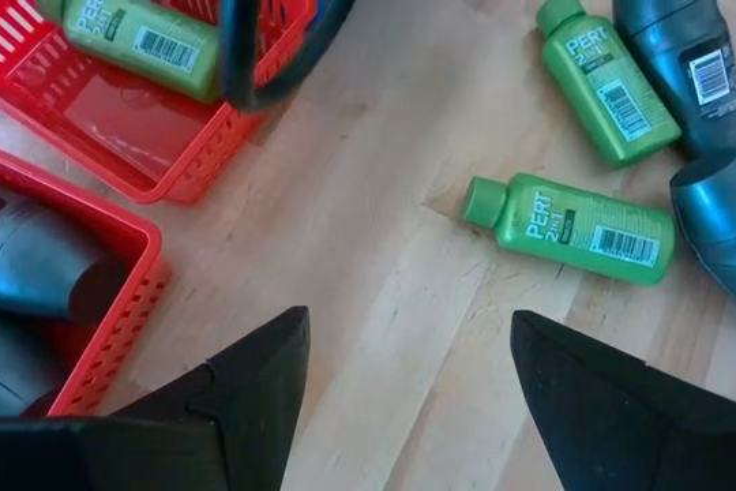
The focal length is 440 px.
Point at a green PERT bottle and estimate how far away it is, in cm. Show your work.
Pixel: (556, 222)
Edge pixels: (467, 197), (672, 253)
Size in pixels = sqrt((672 - 467)**2 + (253 - 197)**2) = 213 px
Actual size ~ 10.0 cm
Distance from the camera = focal length * actual size / size in pixels = 440 * 10.0 / 213 = 20.7 cm
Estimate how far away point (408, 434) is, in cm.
20.8
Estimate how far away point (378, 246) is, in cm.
22.8
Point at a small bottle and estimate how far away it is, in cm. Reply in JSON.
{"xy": [23, 259], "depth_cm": 17.1}
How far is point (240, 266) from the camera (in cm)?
22.1
